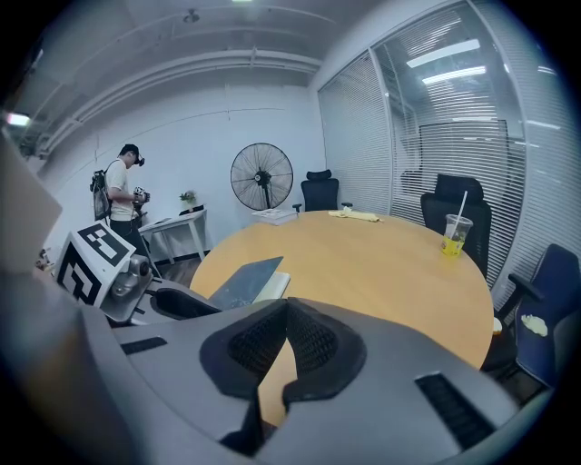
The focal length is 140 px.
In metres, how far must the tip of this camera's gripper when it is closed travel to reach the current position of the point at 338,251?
0.359

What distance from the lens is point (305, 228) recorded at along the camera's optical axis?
25.63 inches

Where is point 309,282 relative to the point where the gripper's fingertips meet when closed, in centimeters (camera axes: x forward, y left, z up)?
(19.9, -5.3, -7.1)

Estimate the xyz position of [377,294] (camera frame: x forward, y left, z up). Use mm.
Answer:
(241, -183, -135)

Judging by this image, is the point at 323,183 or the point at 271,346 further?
the point at 323,183

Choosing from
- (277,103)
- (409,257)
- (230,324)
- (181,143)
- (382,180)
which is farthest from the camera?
(277,103)

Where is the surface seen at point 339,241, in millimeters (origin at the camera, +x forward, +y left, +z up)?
(490, -185, -43)

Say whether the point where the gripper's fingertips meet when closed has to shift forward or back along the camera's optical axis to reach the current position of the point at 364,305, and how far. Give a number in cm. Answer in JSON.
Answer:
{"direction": "forward", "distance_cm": 11.8}

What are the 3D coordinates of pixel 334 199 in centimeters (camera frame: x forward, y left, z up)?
(172.5, -59.3, 39.7)

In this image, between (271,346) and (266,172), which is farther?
(266,172)

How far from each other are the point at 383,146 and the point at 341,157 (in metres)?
0.635

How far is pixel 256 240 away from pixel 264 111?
2162mm

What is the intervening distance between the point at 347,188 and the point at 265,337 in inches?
73.38

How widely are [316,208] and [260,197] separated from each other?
72.4 centimetres

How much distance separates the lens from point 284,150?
192.2cm

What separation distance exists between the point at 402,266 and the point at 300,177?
77.17 inches

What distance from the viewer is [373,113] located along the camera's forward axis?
0.976 meters

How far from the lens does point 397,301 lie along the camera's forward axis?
0.213m

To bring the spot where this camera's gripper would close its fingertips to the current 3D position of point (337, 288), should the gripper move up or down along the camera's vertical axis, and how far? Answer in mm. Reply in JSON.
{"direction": "down", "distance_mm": 76}

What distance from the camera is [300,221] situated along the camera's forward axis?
29.93 inches

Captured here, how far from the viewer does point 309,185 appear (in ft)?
5.925

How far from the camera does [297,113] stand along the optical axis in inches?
71.01

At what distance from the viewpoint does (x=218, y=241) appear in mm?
2049

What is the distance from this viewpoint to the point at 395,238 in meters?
0.456

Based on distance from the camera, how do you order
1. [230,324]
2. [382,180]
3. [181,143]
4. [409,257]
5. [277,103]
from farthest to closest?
[277,103] → [181,143] → [382,180] → [409,257] → [230,324]

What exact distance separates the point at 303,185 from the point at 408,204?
1.261 m
